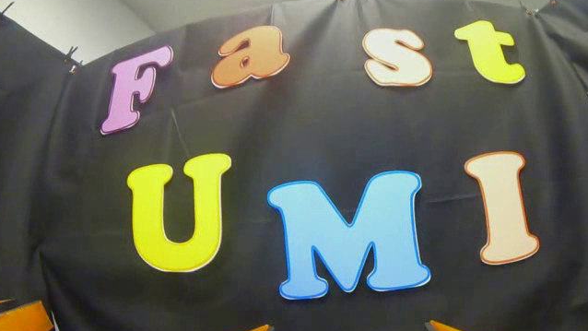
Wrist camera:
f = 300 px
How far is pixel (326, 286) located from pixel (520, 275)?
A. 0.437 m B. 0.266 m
A
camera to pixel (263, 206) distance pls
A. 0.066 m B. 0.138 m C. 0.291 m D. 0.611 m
D
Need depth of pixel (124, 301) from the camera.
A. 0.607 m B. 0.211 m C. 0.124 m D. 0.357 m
A
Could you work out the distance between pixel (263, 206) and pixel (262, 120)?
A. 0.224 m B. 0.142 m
A
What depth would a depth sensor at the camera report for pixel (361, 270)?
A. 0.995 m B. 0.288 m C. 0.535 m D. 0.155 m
C
